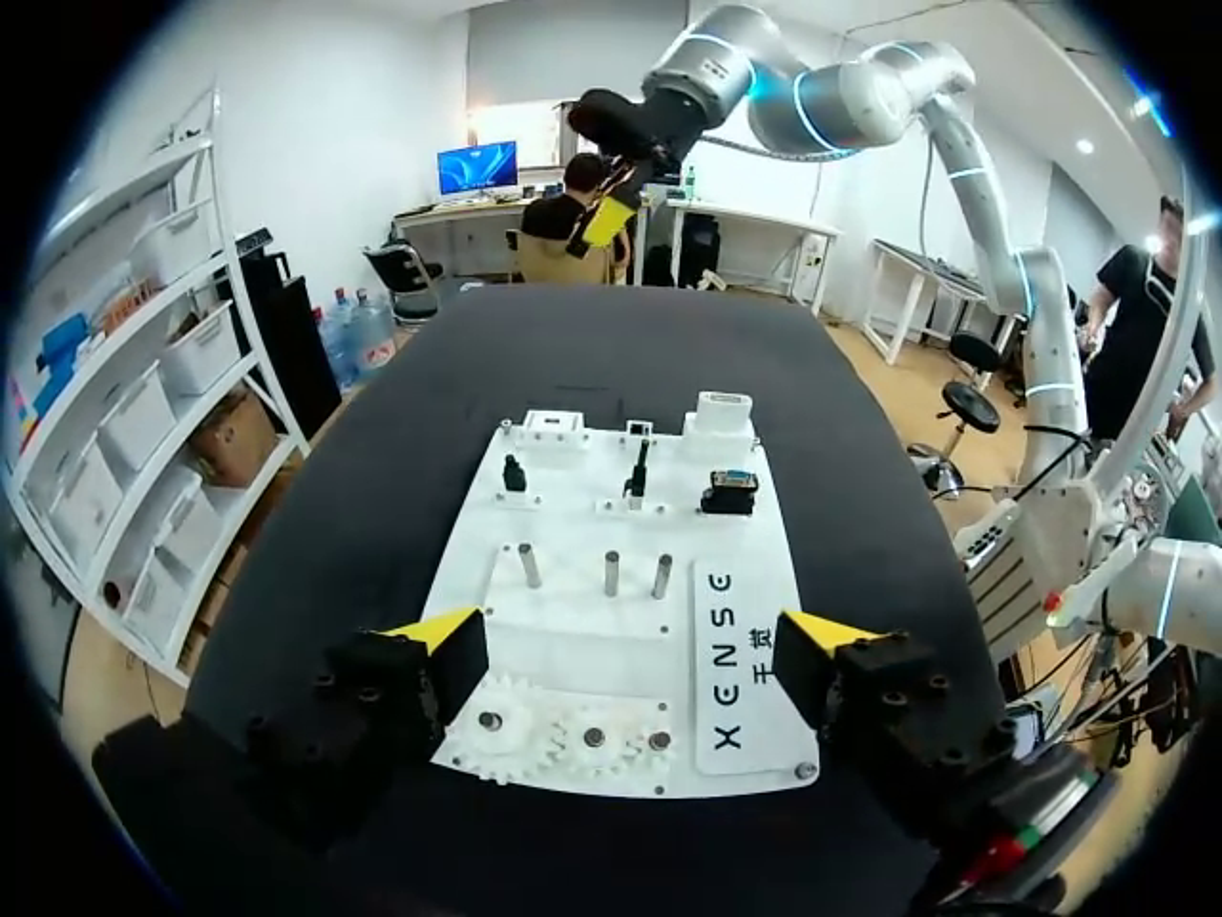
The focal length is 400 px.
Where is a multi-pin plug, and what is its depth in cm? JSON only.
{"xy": [726, 493], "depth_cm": 28.7}
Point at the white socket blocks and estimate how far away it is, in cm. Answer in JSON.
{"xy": [724, 409], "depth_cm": 32.7}
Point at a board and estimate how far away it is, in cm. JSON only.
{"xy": [575, 501], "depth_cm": 31.5}
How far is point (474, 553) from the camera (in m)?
0.273
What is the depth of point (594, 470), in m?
0.341
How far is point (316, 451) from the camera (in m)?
0.350
